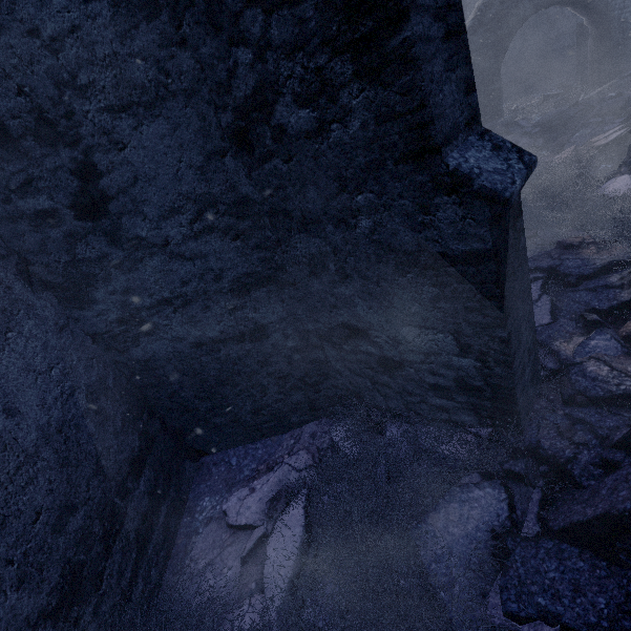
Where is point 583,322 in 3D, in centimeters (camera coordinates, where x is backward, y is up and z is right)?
(-302, -7, 240)

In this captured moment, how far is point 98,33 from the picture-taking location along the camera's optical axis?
2064mm

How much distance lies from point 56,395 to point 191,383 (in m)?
1.13

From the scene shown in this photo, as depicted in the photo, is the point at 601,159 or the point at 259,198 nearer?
the point at 259,198

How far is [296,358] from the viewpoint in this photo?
3331 mm

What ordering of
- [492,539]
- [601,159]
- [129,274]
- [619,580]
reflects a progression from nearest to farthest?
1. [619,580]
2. [492,539]
3. [129,274]
4. [601,159]

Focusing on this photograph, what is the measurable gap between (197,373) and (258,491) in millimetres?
1295

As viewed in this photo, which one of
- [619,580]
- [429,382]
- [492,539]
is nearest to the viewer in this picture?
[619,580]

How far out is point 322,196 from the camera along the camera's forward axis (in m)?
2.13

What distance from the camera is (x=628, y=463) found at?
1.83 meters

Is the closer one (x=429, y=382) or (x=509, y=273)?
(x=509, y=273)

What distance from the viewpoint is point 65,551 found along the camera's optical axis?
2.29m

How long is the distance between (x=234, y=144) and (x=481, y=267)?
1.76m

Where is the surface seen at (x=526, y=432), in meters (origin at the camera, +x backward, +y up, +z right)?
(-2.41, -0.84, 1.51)

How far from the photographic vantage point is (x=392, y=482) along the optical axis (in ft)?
8.38

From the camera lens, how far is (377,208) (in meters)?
1.96

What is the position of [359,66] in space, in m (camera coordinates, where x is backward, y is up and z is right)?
(-1.59, 1.17, 0.21)

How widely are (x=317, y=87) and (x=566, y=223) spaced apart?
4646 mm

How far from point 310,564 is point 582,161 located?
736cm

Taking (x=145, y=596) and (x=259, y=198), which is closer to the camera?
(x=259, y=198)

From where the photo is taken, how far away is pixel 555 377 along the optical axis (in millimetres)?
2797

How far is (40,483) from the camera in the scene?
2.30m

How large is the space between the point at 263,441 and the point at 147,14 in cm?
379
